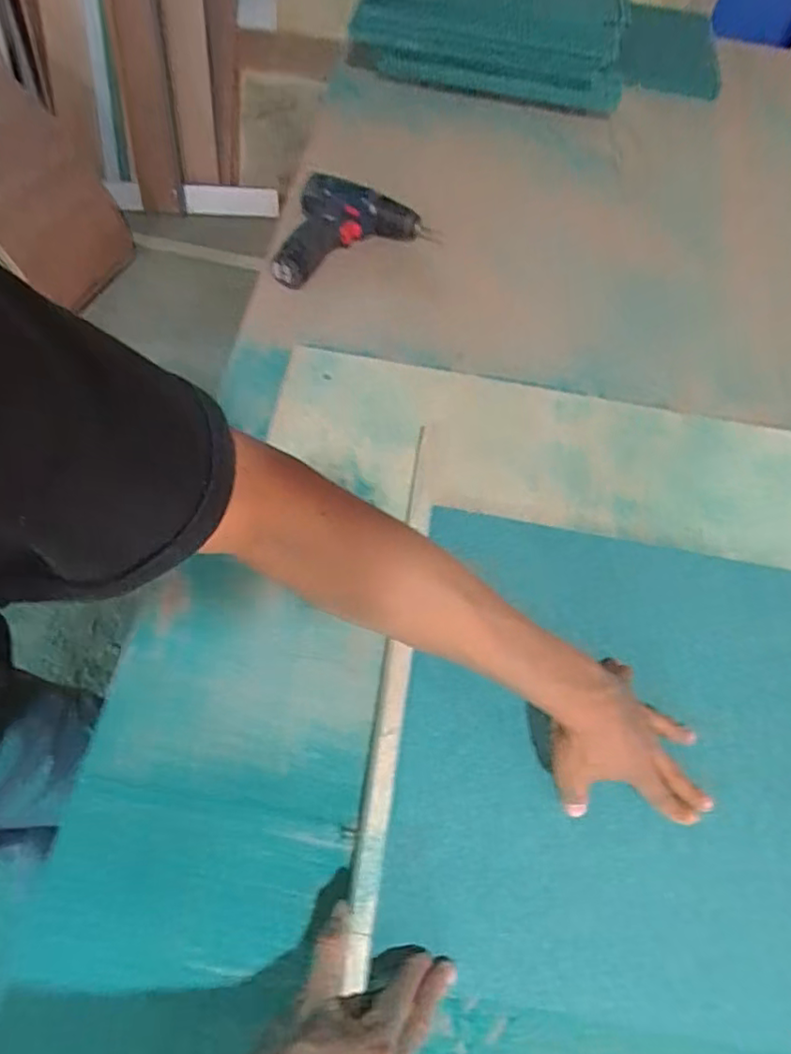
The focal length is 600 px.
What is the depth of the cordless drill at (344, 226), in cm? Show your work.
Endpoints: (271, 274), (420, 215)
Actual span ~ 21.5 cm
Span in pixels = sqrt((420 - 271)**2 + (274 - 215)**2) = 160 px
Depth = focal length * actual span / span in pixels = 600 * 21.5 / 160 = 80.6 cm
